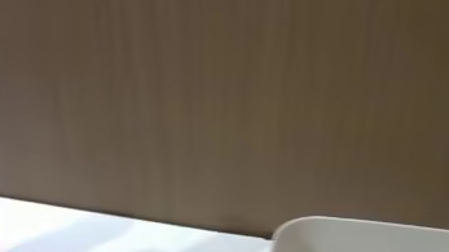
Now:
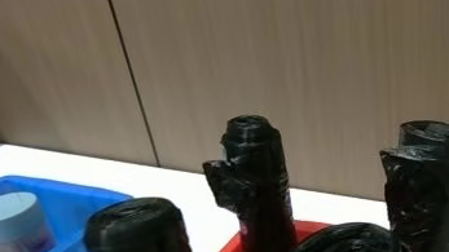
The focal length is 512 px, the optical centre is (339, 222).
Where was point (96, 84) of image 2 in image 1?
out of view
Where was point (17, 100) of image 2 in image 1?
out of view
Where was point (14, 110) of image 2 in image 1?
out of view
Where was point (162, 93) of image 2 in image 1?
out of view
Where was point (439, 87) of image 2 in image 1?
[51, 75]
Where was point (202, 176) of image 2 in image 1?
out of view
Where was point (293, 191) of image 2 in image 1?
out of view
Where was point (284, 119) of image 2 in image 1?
out of view
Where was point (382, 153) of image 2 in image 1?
out of view
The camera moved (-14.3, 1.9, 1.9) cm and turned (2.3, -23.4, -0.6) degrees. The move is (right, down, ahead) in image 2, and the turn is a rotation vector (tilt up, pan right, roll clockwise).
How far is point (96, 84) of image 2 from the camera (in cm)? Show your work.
In image 1: out of view, so can't triangulate
Estimated depth ≈ 64.2 cm
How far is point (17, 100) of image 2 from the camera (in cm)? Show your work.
In image 1: out of view, so can't triangulate
Estimated depth ≈ 72.1 cm
